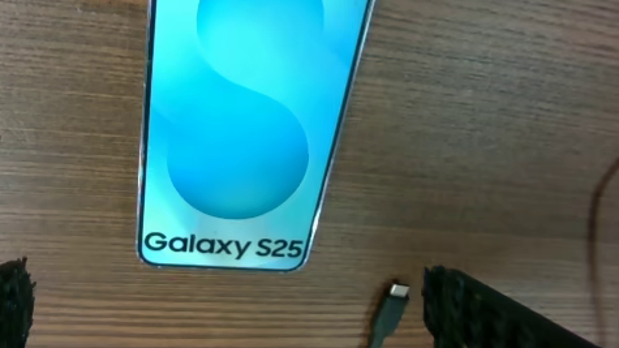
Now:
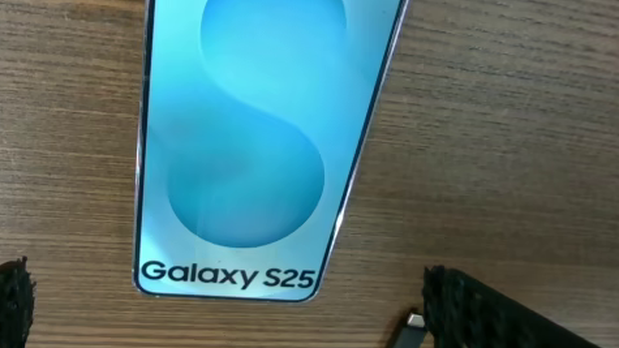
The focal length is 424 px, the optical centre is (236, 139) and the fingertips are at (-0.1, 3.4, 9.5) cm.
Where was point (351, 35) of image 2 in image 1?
[327, 23]
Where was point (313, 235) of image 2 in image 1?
[300, 206]
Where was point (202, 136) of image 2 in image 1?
[199, 114]
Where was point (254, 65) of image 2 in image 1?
[244, 50]
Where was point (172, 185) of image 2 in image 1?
[172, 161]
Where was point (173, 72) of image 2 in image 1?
[174, 57]
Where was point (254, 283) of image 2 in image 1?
[247, 253]
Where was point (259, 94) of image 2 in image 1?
[249, 76]
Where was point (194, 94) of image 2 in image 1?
[192, 77]
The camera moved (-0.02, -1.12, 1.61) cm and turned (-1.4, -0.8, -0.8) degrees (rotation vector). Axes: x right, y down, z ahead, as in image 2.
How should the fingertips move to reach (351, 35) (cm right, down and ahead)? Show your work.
Match in image 1: (327, 23)
Lens distortion: small
Without the rotation = (327, 23) rotated by (1.4, 0.8, 0.8) degrees = (336, 13)
Disparity in y = 13 - 35 = -22 px
Pixels from centre = 13 - 139 = -126 px
Depth = (focal length × move down - pixels from centre × move ahead) / disparity = (424 × (-1.12) - (-126) × 1.61) / (-22) = (-474.88 - (-202.86)) / (-22) = -272.02 / (-22) = 12.4 cm
Right of the camera = (x - centre x) × depth / focal length = (351 - 236) × 12.4 / 424 = 3.4 cm
Down from the camera = (y - centre y) × depth / focal length = (35 - 139) × 12.4 / 424 = -3.0 cm
Offset = (right, down, depth) - fingertips = (3.4, -3.0, 12.4) - (-0.1, 3.4, 9.5) = (3.5, -6.4, 2.9) cm
Is that point where the fingertips would close? no
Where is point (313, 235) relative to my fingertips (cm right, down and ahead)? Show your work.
Match in image 1: (300, 206)
Lens distortion: small
Without the rotation = (300, 206) rotated by (1.4, 0.8, 0.8) degrees = (305, 196)
Disparity in y = 196 - 235 = -39 px
Pixels from centre = 196 - 139 = 57 px
Depth = (focal length × move down - pixels from centre × move ahead) / disparity = (424 × (-1.12) - 57 × 1.61) / (-39) = (-474.88 - 91.77) / (-39) = -566.65 / (-39) = 14.5 cm
Right of the camera = (x - centre x) × depth / focal length = (313 - 236) × 14.5 / 424 = 2.6 cm
Down from the camera = (y - centre y) × depth / focal length = (235 - 139) × 14.5 / 424 = 3.3 cm
Offset = (right, down, depth) - fingertips = (2.6, 3.3, 14.5) - (-0.1, 3.4, 9.5) = (2.7, -0.1, 5.0) cm
Is that point where the fingertips would close? no
